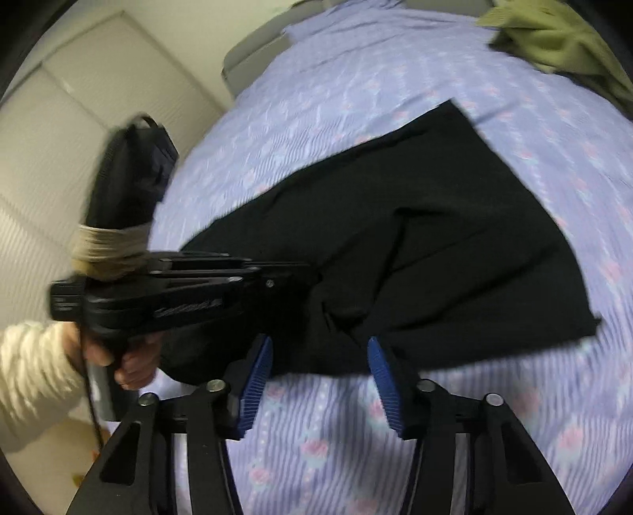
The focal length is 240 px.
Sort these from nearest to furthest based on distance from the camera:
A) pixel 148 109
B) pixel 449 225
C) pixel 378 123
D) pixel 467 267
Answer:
pixel 467 267
pixel 449 225
pixel 378 123
pixel 148 109

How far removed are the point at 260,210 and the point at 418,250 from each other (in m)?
0.208

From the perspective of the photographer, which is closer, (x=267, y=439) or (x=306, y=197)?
(x=267, y=439)

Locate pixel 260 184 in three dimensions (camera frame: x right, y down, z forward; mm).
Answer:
(-90, -133, 347)

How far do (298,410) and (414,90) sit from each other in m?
0.444

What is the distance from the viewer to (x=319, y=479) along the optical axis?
0.134 m

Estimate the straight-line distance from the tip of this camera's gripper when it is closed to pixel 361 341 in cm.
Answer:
4.4

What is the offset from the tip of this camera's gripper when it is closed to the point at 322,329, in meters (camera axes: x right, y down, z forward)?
(0.000, 0.006, 0.048)

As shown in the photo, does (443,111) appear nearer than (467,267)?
No

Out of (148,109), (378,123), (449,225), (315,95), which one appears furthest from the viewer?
(148,109)

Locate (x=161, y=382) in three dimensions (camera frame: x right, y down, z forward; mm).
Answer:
(-234, 162, 276)

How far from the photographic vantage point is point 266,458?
6.31 inches

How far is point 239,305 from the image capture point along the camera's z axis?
12.6 centimetres

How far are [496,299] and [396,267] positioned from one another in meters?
0.078

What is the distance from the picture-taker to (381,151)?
0.781 feet

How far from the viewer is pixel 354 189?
0.234 m

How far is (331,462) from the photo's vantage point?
13.7 cm

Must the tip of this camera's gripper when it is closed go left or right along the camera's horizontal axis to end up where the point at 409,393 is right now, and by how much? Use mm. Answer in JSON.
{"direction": "right", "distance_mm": 30}

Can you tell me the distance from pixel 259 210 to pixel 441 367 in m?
0.270

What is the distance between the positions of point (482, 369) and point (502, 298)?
47 millimetres

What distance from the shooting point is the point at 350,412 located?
14.7 centimetres

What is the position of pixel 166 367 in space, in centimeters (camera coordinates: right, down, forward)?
(-18.6, 11.6, 23.6)

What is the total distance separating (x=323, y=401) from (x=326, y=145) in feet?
1.031

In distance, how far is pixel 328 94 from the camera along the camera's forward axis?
0.398 m

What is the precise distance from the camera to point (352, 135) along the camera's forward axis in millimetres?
296

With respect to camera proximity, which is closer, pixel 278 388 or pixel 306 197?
pixel 278 388

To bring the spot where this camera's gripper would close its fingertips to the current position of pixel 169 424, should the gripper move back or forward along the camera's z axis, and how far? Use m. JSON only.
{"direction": "back", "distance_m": 0.069}
